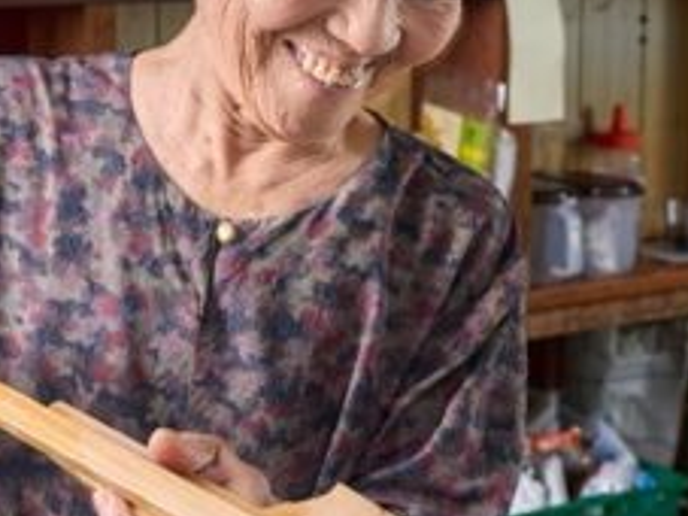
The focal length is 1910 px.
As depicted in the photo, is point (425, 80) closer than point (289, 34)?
No

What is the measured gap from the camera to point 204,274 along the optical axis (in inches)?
59.9

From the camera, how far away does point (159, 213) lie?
1.52 meters

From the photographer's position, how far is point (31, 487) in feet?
5.11

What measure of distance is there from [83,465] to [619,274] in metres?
1.77

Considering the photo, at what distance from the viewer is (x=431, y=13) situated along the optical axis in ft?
4.83

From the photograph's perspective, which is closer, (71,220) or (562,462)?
(71,220)

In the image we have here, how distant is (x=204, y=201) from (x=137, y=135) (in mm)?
76

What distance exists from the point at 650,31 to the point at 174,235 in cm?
178

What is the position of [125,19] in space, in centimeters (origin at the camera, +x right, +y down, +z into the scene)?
(-30, -32, 262)

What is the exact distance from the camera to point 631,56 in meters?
3.13

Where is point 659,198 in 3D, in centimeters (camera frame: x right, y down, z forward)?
(53, -10, 321)

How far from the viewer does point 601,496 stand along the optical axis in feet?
9.48

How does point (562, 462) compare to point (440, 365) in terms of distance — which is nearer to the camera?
point (440, 365)

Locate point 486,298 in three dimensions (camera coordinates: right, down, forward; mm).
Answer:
(119, 34, 1600)

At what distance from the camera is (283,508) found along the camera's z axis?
1.23m

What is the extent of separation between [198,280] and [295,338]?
3.6 inches

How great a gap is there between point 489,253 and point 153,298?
291 mm

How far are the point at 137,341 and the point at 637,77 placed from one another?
1.79m

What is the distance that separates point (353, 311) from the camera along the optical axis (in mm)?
1552

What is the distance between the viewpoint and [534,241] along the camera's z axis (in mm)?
2886
